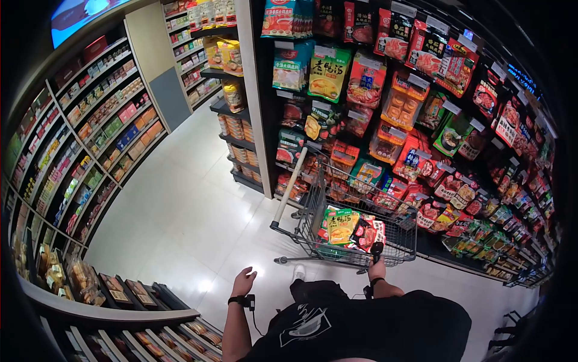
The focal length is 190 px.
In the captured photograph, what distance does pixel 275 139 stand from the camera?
1.288 m

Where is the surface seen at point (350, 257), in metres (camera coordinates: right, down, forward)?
(0.433, 0.513, 1.083)

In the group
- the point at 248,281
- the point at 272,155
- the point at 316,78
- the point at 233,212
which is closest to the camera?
the point at 248,281

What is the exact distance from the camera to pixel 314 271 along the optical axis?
1.418 metres

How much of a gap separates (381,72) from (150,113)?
2609 millimetres

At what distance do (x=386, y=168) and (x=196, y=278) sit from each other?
175.4cm

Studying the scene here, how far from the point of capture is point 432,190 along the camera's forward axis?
98.7cm

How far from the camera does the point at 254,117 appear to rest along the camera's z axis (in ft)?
3.429

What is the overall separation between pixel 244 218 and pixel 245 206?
0.388 feet

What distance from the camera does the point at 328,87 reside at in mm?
835

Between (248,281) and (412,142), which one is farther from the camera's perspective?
(412,142)

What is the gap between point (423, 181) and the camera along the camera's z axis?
3.328 ft

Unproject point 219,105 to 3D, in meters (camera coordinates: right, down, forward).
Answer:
(-0.470, -0.531, 1.198)

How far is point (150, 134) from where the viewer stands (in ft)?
6.770

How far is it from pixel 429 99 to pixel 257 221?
1670 millimetres

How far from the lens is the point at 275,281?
1.316 metres

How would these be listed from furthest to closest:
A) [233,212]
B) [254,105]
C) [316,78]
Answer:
[233,212] → [254,105] → [316,78]

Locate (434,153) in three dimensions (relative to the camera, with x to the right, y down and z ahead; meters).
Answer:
(0.913, -0.156, 0.842)

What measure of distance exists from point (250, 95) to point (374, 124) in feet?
2.411

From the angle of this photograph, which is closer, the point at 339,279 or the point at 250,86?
the point at 250,86

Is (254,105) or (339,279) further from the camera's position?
(339,279)

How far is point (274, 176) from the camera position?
61.82 inches

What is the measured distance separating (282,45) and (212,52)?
45.7 centimetres
